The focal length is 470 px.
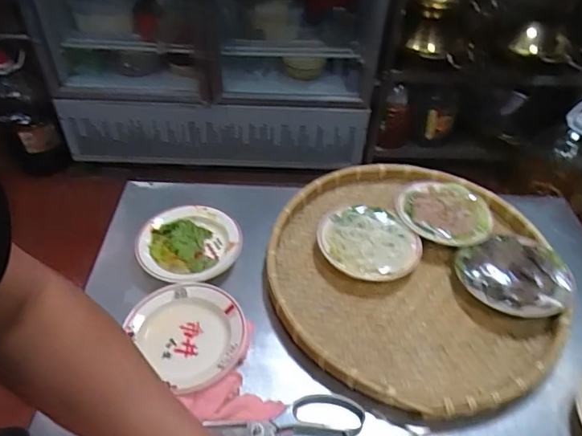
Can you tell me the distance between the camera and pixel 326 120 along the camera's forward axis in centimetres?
130.8

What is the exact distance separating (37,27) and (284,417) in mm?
983

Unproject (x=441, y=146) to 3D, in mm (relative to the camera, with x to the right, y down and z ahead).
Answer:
(484, -231, 1504)

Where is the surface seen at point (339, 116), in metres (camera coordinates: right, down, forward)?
(0.135, -0.283, 1.296)

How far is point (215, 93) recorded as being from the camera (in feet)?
3.847

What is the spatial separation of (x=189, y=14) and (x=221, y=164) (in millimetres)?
572

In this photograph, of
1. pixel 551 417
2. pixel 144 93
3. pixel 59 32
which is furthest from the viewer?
pixel 144 93

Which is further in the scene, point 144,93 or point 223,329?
point 144,93

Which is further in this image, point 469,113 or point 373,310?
point 469,113

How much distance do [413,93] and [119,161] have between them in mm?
878

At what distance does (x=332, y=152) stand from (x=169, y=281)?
0.914 meters

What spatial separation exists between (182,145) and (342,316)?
2.889 ft

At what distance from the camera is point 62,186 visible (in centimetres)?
131.7

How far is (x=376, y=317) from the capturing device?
24.57 inches

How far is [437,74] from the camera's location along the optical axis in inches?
49.39

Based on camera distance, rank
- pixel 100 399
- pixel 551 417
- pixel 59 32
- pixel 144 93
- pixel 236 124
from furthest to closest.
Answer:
pixel 236 124
pixel 144 93
pixel 59 32
pixel 551 417
pixel 100 399

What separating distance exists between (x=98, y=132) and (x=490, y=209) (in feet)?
3.344

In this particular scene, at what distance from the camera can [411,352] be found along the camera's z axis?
1.959ft

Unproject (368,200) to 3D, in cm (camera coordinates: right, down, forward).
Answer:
(12.2, -2.8, 73.5)

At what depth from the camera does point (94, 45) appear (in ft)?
3.384

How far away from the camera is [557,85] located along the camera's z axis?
4.269ft

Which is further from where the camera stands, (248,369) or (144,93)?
(144,93)

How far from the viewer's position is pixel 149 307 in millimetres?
587
